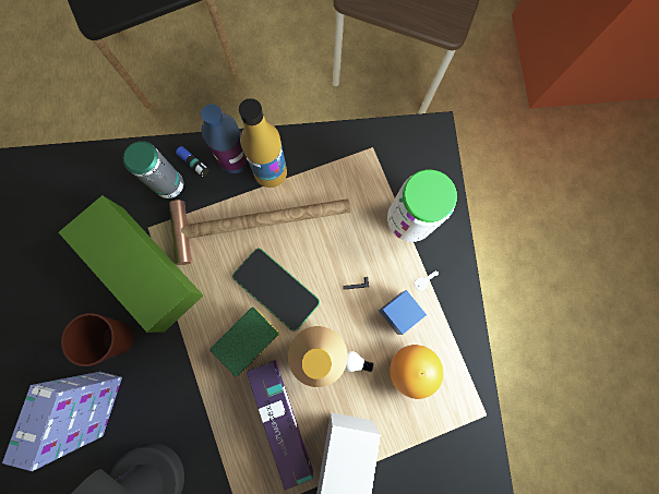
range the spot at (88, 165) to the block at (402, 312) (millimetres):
617
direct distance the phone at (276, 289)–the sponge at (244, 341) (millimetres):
102
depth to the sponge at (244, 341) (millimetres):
701
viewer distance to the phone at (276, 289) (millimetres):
742
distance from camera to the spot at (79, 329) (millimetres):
662
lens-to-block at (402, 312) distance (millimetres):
696
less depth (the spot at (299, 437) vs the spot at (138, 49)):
spot at (299, 437)
